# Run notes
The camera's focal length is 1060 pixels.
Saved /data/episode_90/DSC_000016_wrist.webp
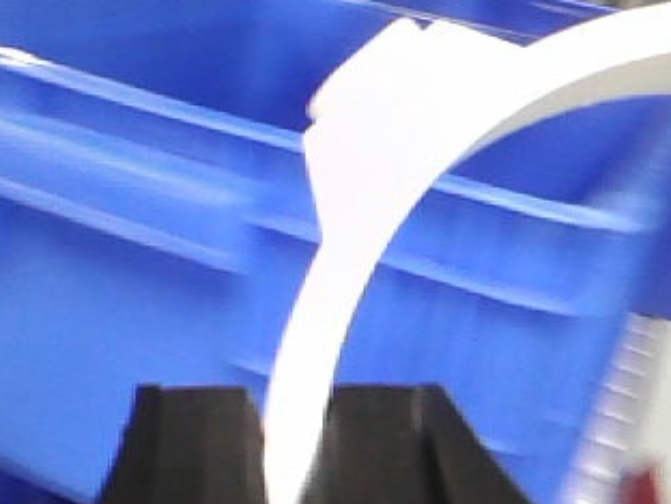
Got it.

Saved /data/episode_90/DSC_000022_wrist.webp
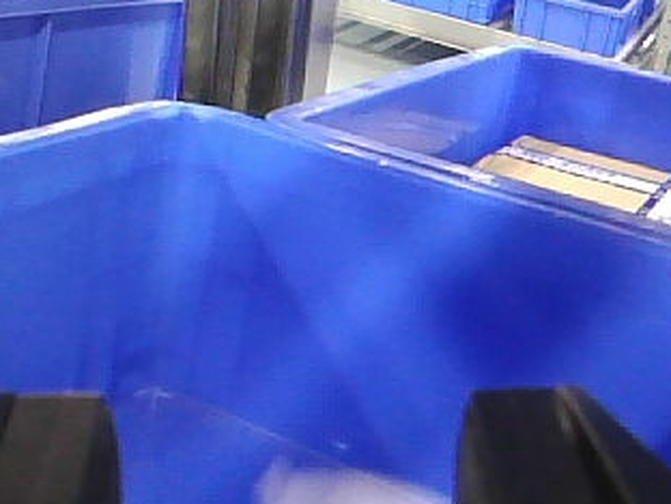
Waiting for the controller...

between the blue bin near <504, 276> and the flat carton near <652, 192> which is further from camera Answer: Of the blue bin near <504, 276> and the flat carton near <652, 192>, the more distant from the viewpoint is the flat carton.
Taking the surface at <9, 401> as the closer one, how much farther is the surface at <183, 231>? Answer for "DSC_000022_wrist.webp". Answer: Behind the surface at <9, 401>, at a greater camera distance, sits the surface at <183, 231>, by 0.436m.
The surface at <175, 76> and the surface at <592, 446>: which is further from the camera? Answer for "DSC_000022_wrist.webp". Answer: Comparing the surface at <592, 446> and the surface at <175, 76>, the more distant object is the surface at <175, 76>.
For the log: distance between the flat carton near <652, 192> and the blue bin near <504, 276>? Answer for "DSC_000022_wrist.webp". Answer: Between the flat carton near <652, 192> and the blue bin near <504, 276>, the distance is 0.381m.
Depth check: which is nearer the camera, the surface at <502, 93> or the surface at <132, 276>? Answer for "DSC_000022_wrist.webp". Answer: When the surface at <502, 93> and the surface at <132, 276> are compared by distance to the camera, the closer is the surface at <132, 276>.
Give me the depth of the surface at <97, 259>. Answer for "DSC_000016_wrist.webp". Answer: The z-distance from the camera to the surface at <97, 259> is 0.389m.
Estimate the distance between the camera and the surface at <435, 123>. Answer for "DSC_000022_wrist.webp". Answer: The distance between the lens and the surface at <435, 123> is 0.788m.
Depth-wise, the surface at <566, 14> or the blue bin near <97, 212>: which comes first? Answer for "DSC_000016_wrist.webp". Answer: From the camera's viewpoint, the closer of the surface at <566, 14> and the blue bin near <97, 212> is the blue bin near <97, 212>.
